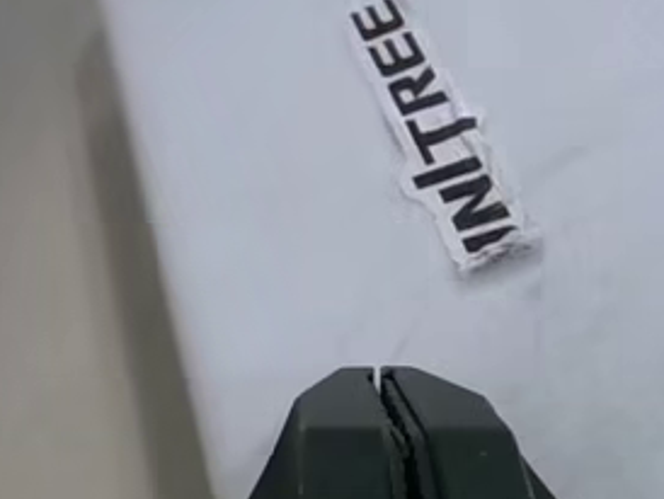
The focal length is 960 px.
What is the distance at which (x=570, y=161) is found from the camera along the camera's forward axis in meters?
0.115

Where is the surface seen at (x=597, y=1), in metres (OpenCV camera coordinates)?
(0.034, -0.032, 0.127)

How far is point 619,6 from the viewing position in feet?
0.409

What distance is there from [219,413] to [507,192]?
51 millimetres

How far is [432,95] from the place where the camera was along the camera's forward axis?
13.0 centimetres

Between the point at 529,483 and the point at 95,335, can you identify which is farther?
the point at 95,335

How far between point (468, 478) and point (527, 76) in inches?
2.72

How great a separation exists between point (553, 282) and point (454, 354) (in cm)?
1.4

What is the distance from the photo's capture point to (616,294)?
0.338 feet

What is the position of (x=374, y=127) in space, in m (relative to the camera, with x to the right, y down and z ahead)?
(0.006, -0.016, 0.132)

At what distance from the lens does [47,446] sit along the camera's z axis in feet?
0.503

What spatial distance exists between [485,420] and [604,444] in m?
0.024

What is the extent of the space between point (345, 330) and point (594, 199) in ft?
0.109

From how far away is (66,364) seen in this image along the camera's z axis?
161 mm

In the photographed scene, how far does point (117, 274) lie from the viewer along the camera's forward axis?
0.167 metres

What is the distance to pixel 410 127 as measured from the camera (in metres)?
0.128

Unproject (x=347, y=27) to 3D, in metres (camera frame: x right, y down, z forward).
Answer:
(0.002, -0.032, 0.144)

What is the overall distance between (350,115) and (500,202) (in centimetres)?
2.9

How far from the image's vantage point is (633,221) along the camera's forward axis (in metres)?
0.107
